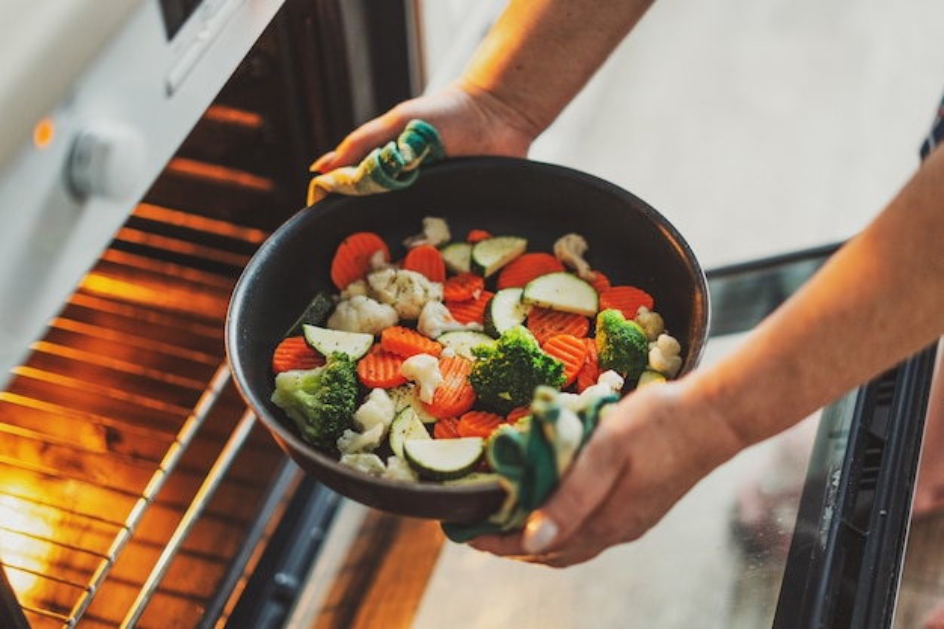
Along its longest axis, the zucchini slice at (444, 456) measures 4.2 centimeters.
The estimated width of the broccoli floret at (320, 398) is 5.2 centimeters.
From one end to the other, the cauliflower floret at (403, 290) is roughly 4.6 centimeters.
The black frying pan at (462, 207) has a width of 27.7 centimeters.
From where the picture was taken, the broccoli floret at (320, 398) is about 88.8 centimeters away.
